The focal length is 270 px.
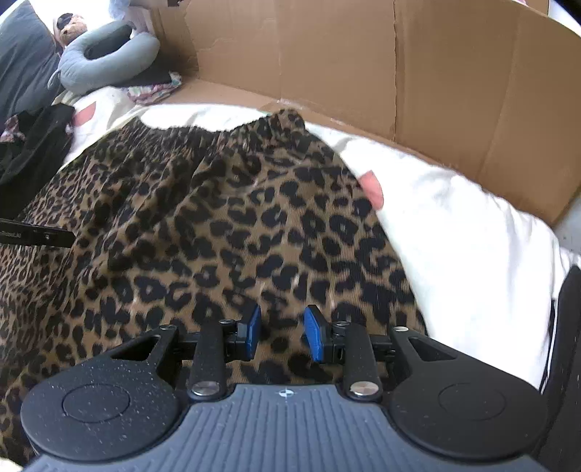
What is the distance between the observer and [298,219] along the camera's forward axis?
20.2cm

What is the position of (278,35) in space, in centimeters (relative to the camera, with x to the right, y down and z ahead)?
(-1.8, -30.7, 30.5)

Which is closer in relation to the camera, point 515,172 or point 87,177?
point 515,172

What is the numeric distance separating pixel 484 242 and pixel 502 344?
0.09 metres

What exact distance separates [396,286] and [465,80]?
202 mm

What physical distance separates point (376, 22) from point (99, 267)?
34.8 centimetres

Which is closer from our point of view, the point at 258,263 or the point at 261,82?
the point at 258,263

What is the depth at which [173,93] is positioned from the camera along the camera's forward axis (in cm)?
49.7

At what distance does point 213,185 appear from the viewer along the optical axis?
0.772 feet

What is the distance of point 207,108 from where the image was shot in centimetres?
37.3

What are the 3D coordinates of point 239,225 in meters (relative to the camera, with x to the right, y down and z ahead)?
(-0.040, -0.017, 0.211)

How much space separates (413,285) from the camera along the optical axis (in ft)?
0.64

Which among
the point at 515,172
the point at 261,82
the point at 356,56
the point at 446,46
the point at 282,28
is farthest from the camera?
the point at 261,82

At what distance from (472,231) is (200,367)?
238 mm

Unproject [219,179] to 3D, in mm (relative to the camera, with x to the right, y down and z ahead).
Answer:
(-66, -62, 240)

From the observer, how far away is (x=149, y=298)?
0.18 meters

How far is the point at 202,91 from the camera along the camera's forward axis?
1.566 ft

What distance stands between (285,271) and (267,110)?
30.8 cm

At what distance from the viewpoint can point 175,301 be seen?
175 mm

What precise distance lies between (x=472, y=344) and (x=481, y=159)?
0.19 meters

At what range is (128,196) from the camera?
9.30 inches

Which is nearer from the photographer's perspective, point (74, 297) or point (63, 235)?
point (74, 297)

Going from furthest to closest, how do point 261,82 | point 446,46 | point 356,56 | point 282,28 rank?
point 261,82, point 282,28, point 356,56, point 446,46
